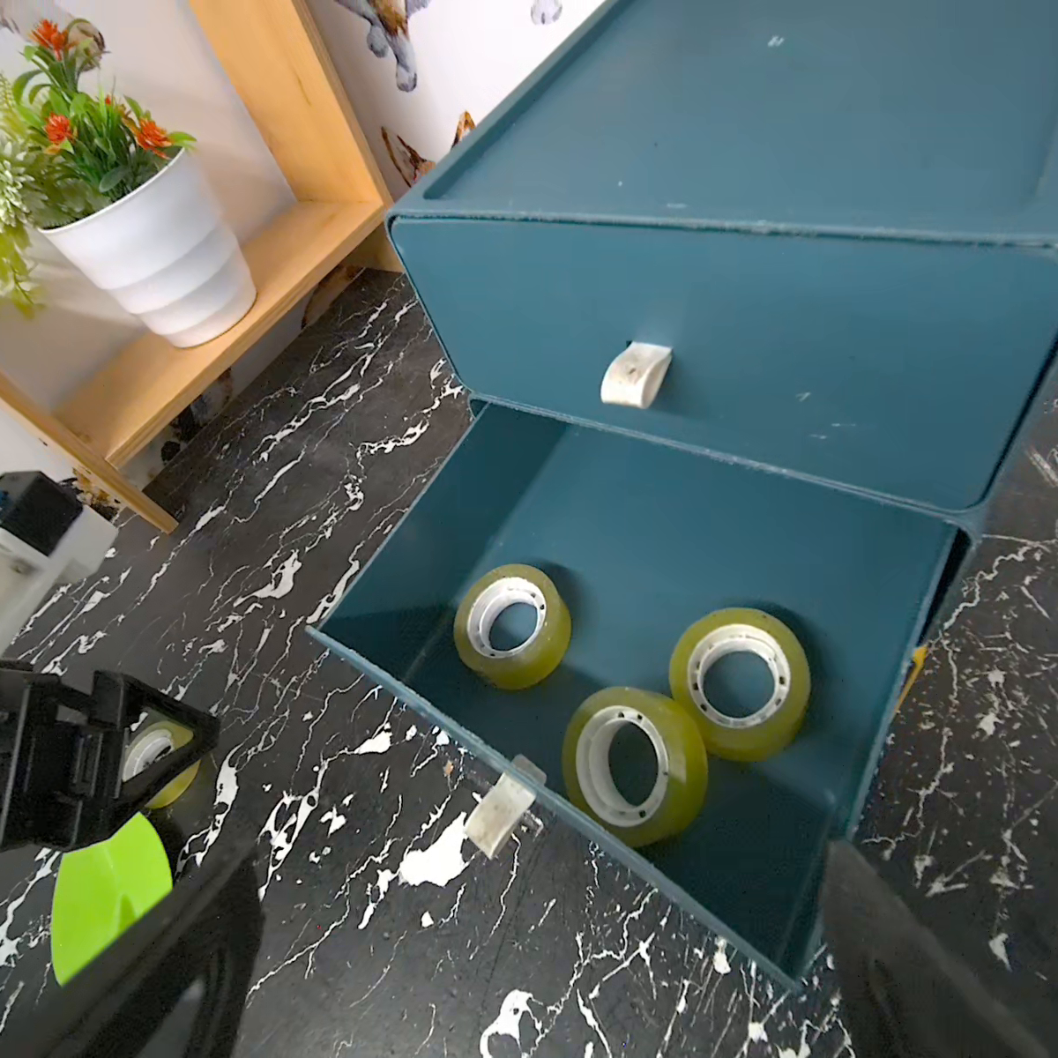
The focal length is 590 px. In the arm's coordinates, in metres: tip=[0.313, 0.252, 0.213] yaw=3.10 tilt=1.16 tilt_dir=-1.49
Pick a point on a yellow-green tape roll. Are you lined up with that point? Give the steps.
Yellow-green tape roll: at (649, 821)
Where the gripper would land, going straight down: (678, 985)
Error right in the picture: about 0.005 m (measured parallel to the ground, though from here the point appears left of the landing spot)
Error up in the picture: about 0.034 m
Picture right, in the arm's axes = (cos(yaw), sin(yaw)) = (cos(3.10), sin(3.10)) = (-0.999, 0.042)
Picture up, in the arm's axes = (-sin(yaw), cos(yaw)) = (-0.042, -0.999)
Move = error right * picture right + error up * picture up = 0.005 * (-0.999, 0.042) + 0.034 * (-0.042, -0.999) = (-0.006, -0.034) m
Goal = tip + move = (0.313, 0.252) + (-0.006, -0.034) = (0.307, 0.218) m
Distance to move = sqrt((-0.006)^2 + (-0.034)^2) = 0.035 m
Lined up (within 0.02 m)? 0.035 >= 0.02, so no
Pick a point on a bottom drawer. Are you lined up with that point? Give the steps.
Bottom drawer: at (660, 534)
Where the gripper would land, going straight down: (678, 985)
Error right in the picture: about 0.020 m (measured parallel to the ground, though from here the point appears left of the landing spot)
Error up in the picture: about 0.149 m
Picture right, in the arm's axes = (cos(yaw), sin(yaw)) = (cos(3.10), sin(3.10)) = (-0.999, 0.042)
Picture up, in the arm's axes = (-sin(yaw), cos(yaw)) = (-0.042, -0.999)
Move = error right * picture right + error up * picture up = 0.020 * (-0.999, 0.042) + 0.149 * (-0.042, -0.999) = (-0.026, -0.148) m
Goal = tip + move = (0.313, 0.252) + (-0.026, -0.148) = (0.287, 0.104) m
Distance to move = sqrt((-0.026)^2 + (-0.148)^2) = 0.150 m
Lined up (within 0.02 m)? 0.150 >= 0.02, so no
